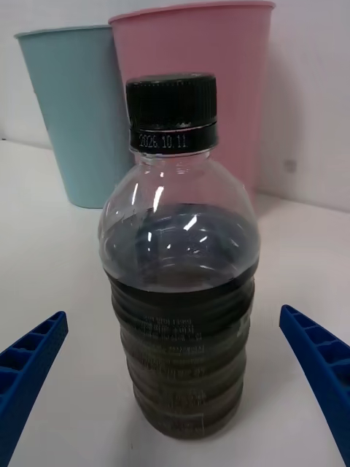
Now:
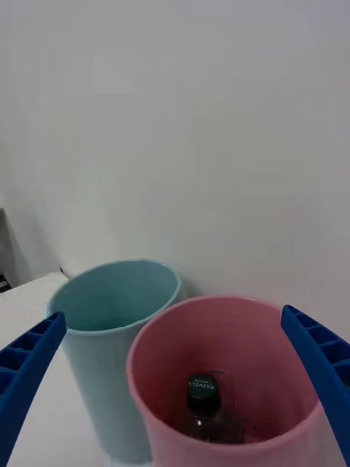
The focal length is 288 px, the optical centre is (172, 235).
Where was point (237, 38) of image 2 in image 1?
out of view
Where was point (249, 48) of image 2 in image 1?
out of view
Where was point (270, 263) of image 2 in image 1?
out of view
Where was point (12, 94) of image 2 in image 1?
out of view
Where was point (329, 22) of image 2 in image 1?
out of view
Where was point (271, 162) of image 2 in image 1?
out of view
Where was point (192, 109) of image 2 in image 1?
out of view
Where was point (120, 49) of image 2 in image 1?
out of view
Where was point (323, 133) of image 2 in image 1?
out of view
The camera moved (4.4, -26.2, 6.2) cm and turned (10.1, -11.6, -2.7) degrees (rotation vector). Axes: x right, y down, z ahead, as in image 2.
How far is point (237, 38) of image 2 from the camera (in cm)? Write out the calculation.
Match in image 1: out of view, so can't triangulate
Depth by eye: about 24.2 cm
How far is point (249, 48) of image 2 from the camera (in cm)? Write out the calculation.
Match in image 1: out of view, so can't triangulate
Depth by eye: about 23.7 cm
